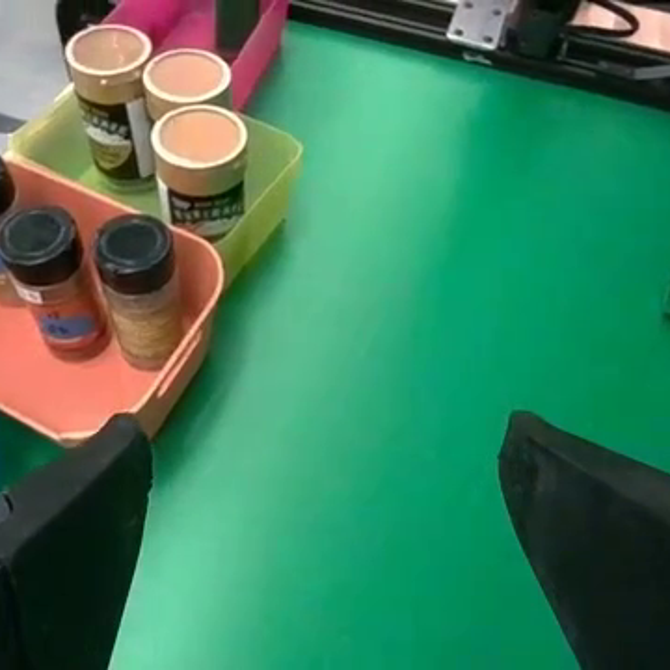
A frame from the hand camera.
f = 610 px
Going 700 mm along the direction the fingers point: short of the tan-topped cylinder at pixel (198, 136) still? True or false? False.
In this picture, the tan-topped cylinder at pixel (198, 136) is left of the gripper or right? Left.
Using the camera on my hand, how far up or down is the tan-topped cylinder at pixel (198, 136) from where I point in millimetres? Roughly is fine. 47 mm up.
